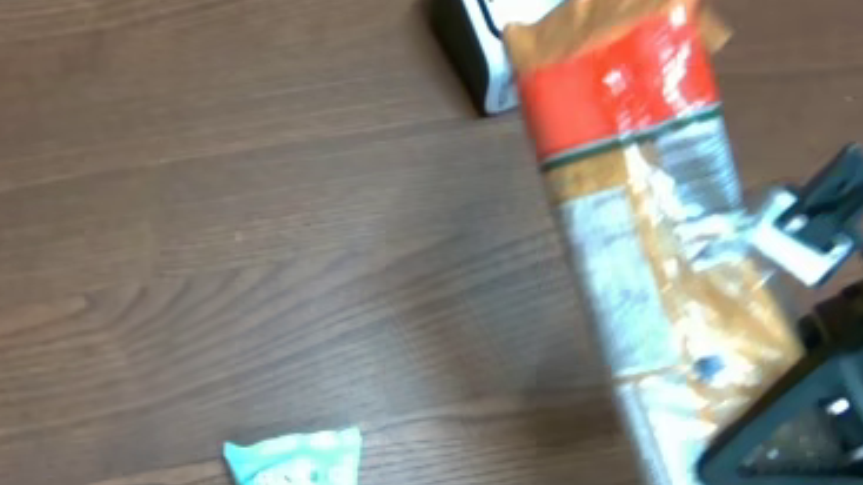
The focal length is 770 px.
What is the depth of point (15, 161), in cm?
54.0
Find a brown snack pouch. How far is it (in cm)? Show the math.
Location: (612, 57)
Edges: (596, 326), (765, 286)
Size in the image = √((765 − 596)² + (326 − 286)²) = 174 px
Actual size ≈ 7.2 cm
Depth = focal length × actual size / size in the image = 770 × 7.2 / 174 = 31.9 cm
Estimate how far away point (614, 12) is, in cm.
32.0
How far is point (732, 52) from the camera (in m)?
0.644
